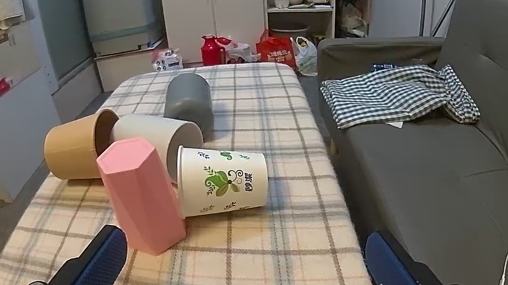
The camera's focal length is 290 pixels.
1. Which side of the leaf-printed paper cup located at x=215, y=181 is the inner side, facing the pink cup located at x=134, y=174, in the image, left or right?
left
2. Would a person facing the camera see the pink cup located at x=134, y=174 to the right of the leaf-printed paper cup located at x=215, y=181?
yes
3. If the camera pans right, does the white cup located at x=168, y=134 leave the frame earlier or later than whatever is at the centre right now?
earlier
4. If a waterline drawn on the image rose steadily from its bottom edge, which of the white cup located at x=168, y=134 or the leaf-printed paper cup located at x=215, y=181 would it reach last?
the white cup
